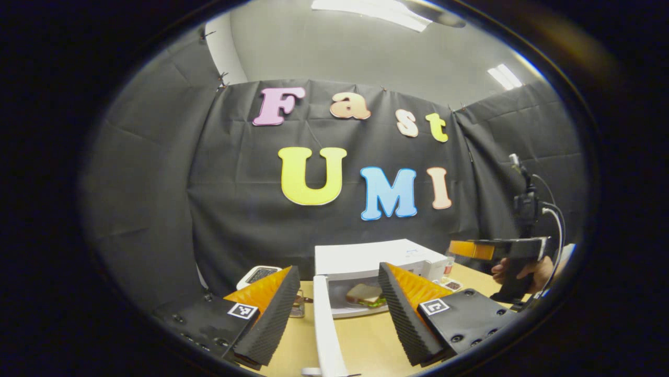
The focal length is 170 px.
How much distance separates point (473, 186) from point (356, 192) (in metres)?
0.98

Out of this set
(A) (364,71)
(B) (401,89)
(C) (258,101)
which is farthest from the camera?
(B) (401,89)

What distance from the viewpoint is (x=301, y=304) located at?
462 mm

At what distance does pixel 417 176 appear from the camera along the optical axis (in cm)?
97.0

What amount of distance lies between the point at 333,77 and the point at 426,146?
72.42 inches

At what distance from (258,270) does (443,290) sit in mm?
640

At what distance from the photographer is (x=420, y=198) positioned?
0.95 metres

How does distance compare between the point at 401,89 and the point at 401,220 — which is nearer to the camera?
the point at 401,220

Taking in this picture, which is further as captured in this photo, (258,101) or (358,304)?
(258,101)

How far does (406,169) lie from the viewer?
95.8 centimetres

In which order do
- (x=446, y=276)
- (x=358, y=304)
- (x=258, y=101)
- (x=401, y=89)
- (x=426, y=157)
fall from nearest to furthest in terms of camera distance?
(x=358, y=304) < (x=446, y=276) < (x=258, y=101) < (x=426, y=157) < (x=401, y=89)

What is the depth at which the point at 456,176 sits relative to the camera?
103.4 centimetres

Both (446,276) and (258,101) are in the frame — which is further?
(258,101)

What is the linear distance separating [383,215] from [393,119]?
73.6 centimetres

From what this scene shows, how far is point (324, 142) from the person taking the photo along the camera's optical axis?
88.4cm

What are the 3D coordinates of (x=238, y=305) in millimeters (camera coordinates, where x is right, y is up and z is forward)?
(-57, -76, 64)

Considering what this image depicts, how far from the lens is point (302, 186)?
80.9cm

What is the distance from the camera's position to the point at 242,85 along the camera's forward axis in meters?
0.81

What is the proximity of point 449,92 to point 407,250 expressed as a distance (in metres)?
2.85

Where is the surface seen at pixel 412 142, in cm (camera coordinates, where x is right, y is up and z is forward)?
(53.0, 38.1, 99.9)

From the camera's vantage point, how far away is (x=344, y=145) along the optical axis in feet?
2.96

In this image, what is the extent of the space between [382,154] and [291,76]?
2.11m

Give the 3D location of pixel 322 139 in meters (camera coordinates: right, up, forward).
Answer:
(-0.064, 0.332, 0.884)
